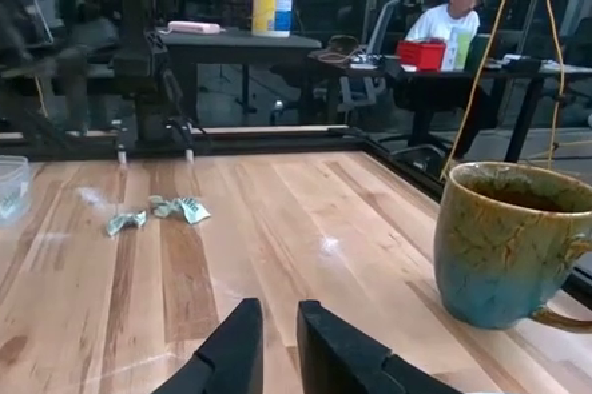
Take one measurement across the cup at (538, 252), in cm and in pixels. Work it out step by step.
True span ≈ 12.1 cm
Edge pixels: (535, 320), (542, 170)
Apparent span = sqrt((542 - 535)^2 + (320 - 170)^2) = 150 px
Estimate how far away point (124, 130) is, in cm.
71.4
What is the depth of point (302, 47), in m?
1.22
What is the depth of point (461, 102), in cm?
259.4
